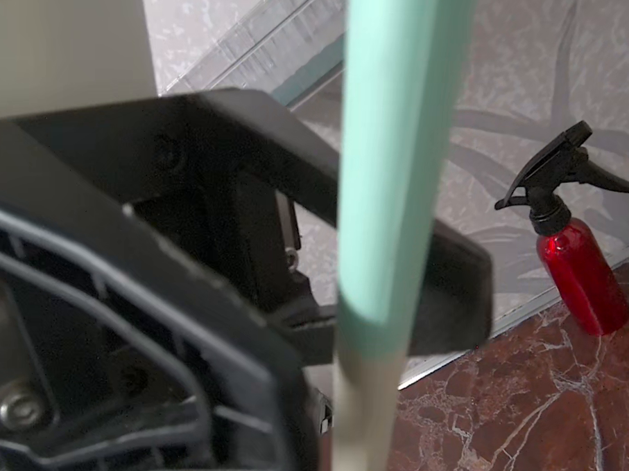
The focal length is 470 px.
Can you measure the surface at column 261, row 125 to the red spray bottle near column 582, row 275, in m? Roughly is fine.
0.39m
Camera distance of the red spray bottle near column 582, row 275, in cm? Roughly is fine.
40cm
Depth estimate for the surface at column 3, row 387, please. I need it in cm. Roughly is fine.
9cm
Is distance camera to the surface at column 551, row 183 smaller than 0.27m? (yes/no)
No
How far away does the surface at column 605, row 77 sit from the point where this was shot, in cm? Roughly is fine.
47cm
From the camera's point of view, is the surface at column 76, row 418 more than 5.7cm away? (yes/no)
Yes
